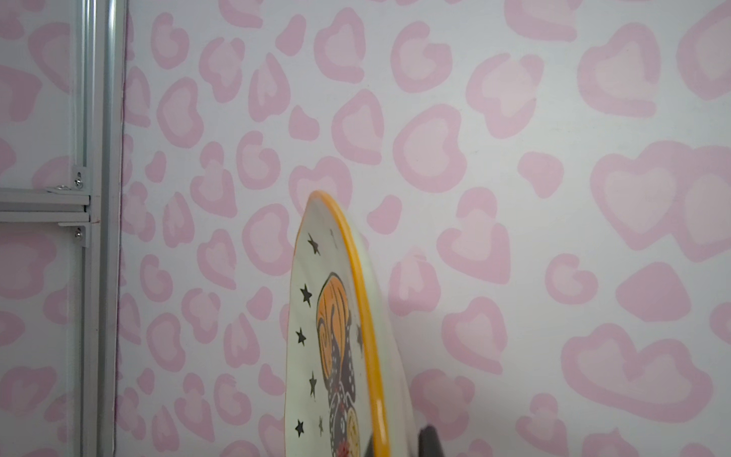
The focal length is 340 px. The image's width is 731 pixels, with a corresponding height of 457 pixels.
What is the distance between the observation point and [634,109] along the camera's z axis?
0.24m

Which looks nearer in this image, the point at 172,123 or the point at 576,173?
the point at 576,173

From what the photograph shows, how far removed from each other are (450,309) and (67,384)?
0.52 meters

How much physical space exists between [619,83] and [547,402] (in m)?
0.25

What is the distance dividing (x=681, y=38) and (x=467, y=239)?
205 mm

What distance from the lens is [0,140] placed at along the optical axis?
0.40m

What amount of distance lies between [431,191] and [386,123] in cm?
7.5

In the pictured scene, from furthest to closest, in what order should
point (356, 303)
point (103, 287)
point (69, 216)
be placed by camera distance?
point (103, 287), point (69, 216), point (356, 303)

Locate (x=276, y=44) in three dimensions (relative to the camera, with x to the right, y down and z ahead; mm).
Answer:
(-89, -175, 376)

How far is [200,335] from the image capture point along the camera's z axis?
16.84 inches

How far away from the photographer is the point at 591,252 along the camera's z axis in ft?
0.83

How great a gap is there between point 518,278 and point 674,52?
0.19 meters

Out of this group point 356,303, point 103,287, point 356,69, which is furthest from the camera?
point 103,287

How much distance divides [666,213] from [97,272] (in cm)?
60.6

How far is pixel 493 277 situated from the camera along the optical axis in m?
0.28

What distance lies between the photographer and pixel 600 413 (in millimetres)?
247

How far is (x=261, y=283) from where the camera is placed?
0.39 m

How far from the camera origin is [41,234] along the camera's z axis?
0.43 m

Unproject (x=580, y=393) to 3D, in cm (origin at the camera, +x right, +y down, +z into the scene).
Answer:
(17.8, 12.8, 25.4)

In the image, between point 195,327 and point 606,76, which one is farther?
point 195,327

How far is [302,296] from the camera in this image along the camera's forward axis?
0.594 ft

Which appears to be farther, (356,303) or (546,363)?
(546,363)

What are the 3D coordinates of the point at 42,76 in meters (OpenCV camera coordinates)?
(-0.347, -0.152, 0.420)
